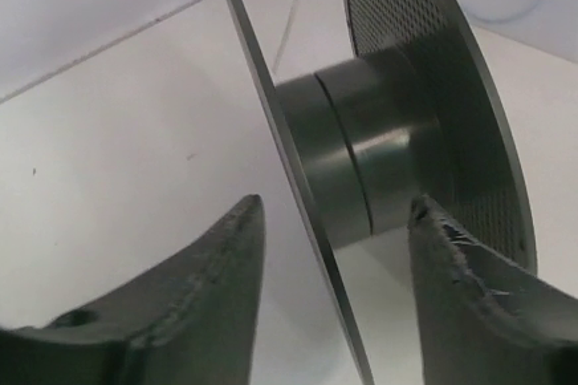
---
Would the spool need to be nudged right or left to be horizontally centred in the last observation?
left

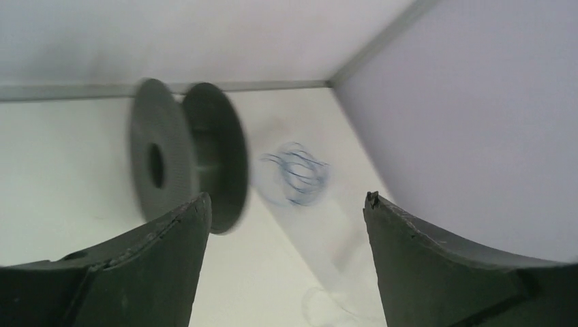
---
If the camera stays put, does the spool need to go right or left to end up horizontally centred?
right

